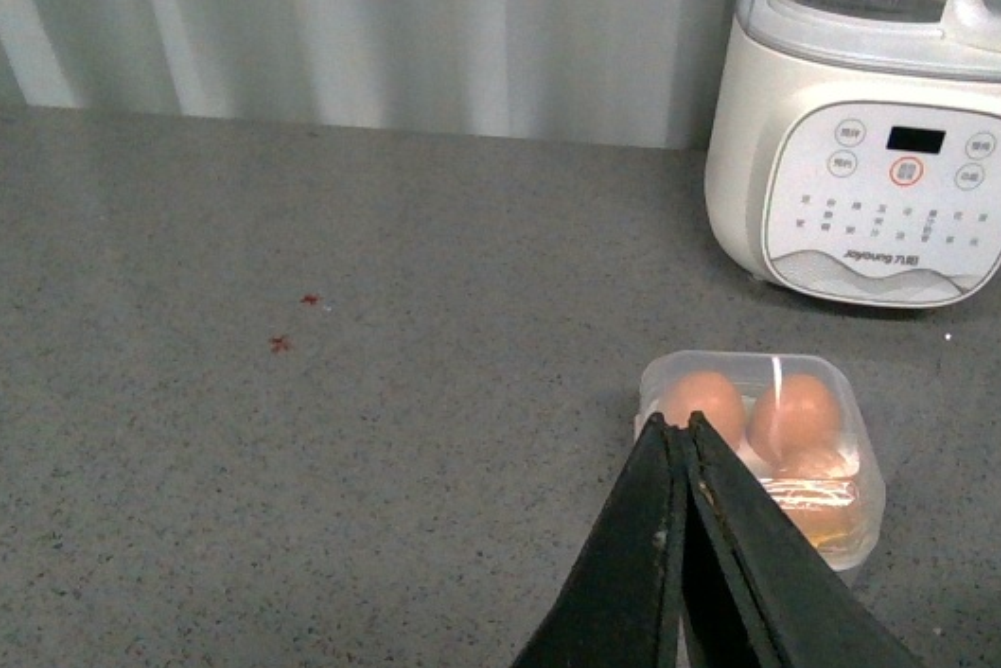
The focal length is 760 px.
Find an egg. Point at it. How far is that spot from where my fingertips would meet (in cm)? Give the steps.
Where the fingertips would meet: at (663, 441), depth ≈ 10.2 cm
Egg: at (704, 392), depth ≈ 34.8 cm
Ahead = object depth - fingertip depth = 34.8 - 10.2 = 24.6 cm
Right of the fingertips ≈ 4.1 cm
Down from the fingertips ≈ 2.9 cm
Straight-line distance = √(ahead² + right² + down²) = √(24.6² + 4.1² + 2.9²) = 25.1 cm
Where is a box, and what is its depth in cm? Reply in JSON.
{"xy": [827, 487], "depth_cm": 29.8}
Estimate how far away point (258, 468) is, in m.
0.369
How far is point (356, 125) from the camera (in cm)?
74.8
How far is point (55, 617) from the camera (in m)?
0.298
